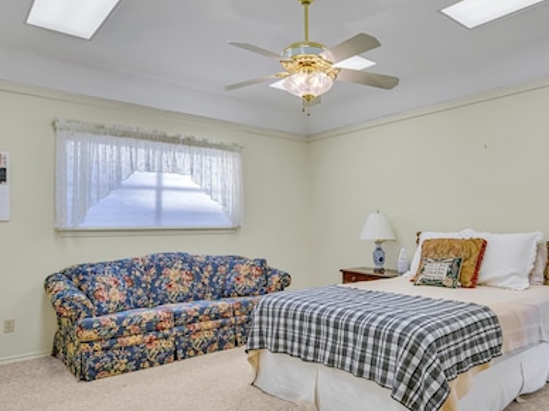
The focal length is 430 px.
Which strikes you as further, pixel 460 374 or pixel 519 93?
pixel 519 93

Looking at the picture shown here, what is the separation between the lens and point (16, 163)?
4195mm

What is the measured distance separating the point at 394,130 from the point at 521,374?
3.11 meters

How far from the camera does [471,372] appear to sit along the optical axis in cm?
215

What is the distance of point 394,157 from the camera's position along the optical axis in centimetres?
495

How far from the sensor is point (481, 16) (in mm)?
3248

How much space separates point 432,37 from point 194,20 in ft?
6.24

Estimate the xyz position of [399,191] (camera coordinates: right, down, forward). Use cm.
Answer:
(147, -16, 487)

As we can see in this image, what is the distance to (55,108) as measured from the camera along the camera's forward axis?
444 cm

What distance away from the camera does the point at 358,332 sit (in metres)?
2.31

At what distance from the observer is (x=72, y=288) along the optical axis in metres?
3.89

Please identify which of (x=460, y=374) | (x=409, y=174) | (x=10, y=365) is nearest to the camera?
(x=460, y=374)

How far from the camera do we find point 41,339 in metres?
4.18

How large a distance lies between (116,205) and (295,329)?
2761 mm

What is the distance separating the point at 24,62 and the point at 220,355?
3166 mm

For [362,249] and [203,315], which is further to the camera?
[362,249]

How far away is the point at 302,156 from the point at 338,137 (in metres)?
0.65

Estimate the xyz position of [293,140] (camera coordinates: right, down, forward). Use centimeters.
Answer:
(29, -89, 606)

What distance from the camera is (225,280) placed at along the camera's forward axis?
4.81m

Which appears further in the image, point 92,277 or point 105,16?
point 92,277

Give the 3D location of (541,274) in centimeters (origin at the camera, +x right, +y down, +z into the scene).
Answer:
(227, 59, 337)

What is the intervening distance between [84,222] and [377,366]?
3.39m

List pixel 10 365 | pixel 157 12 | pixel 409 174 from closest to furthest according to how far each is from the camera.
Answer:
1. pixel 157 12
2. pixel 10 365
3. pixel 409 174
